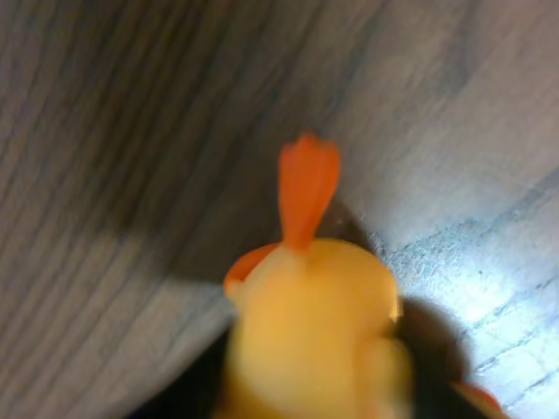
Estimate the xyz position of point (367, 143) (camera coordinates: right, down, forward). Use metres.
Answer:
(0.023, -0.017, 0.097)

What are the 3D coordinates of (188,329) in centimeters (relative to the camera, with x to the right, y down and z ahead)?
(-2.8, 3.7, 12.0)

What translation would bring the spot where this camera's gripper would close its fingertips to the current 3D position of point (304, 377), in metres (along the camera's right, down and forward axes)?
(-0.003, -0.001, -0.019)

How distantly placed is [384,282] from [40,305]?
106 mm

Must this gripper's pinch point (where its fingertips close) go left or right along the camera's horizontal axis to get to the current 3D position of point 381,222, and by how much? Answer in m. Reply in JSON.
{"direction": "right", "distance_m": 0.020}

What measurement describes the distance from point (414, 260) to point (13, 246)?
11.7 centimetres

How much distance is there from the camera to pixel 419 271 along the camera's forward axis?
10.5 centimetres

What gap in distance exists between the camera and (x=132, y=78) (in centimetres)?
9.9

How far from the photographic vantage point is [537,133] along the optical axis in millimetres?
90

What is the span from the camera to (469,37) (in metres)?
0.086

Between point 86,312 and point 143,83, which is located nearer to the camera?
point 143,83

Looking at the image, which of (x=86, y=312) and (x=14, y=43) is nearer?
(x=14, y=43)

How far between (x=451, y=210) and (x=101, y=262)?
10.1 centimetres

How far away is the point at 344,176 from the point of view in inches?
3.92

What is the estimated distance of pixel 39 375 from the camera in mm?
131

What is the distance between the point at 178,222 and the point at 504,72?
9.4 cm

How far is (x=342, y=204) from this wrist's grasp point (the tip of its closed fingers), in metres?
0.038

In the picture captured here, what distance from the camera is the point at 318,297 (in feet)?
0.269

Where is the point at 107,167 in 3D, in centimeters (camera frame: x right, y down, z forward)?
(-4.7, -1.2, 10.7)

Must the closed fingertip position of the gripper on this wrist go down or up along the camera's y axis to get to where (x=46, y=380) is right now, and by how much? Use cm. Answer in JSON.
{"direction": "down", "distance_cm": 2.2}

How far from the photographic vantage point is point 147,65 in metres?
0.098

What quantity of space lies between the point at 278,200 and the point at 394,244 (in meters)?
0.034

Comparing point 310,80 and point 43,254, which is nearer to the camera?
point 310,80

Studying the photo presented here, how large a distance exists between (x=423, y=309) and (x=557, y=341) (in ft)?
0.139

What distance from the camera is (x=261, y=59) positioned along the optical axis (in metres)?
0.094
